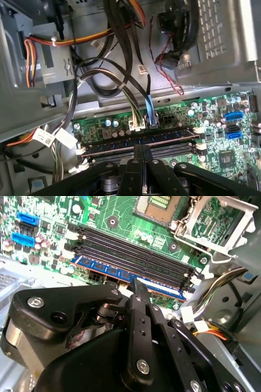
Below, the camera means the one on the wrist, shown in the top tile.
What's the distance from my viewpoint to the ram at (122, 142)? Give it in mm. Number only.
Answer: 196
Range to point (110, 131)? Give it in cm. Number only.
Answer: 21.0
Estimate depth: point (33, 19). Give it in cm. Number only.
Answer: 16.3
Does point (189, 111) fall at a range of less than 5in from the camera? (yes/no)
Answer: no
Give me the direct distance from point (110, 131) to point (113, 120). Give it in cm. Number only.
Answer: 1.5
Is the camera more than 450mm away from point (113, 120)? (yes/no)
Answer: no
